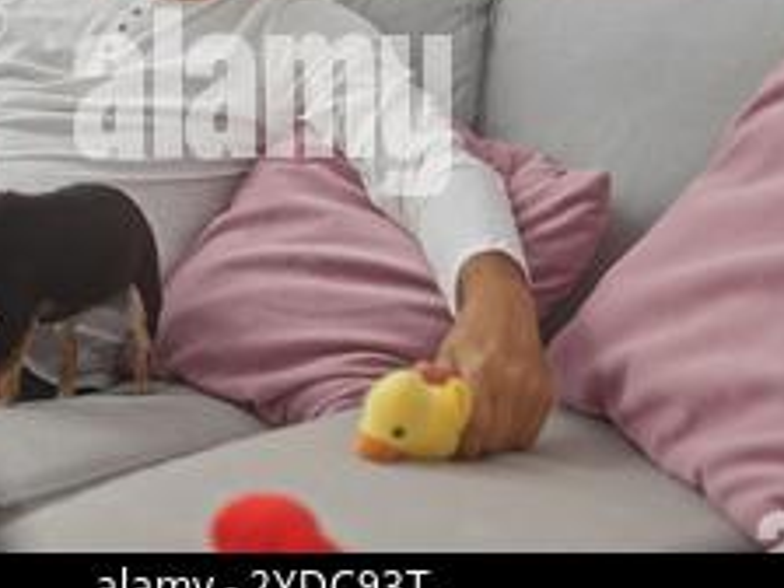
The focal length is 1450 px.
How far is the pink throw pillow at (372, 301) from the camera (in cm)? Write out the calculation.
Edge pixels: (165, 293), (602, 245)
Actual size ~ 38.2 cm
Size in pixels = sqrt((602 - 165)**2 + (293 - 245)**2) = 440 px
Depth = focal length * actual size / size in pixels = 1450 * 38.2 / 440 = 125.9 cm
